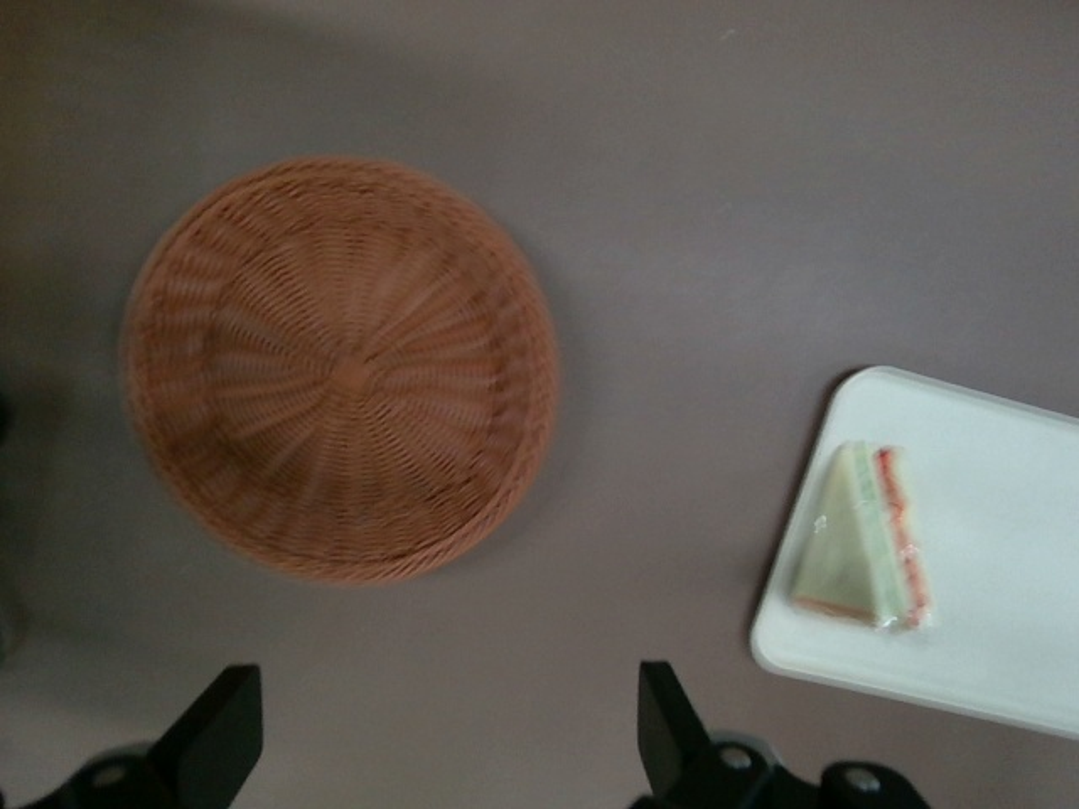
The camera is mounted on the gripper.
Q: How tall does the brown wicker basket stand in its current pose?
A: 0.060 metres
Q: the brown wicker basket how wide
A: 0.289 metres
